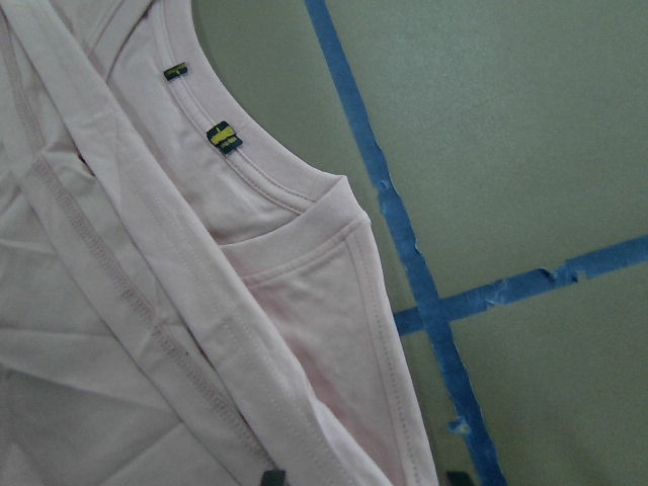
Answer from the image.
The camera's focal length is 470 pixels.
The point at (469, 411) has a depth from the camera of 7 in.
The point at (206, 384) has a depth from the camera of 8 in.
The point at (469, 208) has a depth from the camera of 8 in.
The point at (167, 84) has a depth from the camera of 10 in.
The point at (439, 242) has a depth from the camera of 8 in.
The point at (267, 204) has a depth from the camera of 9 in.
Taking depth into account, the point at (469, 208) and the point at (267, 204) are 4 in apart.
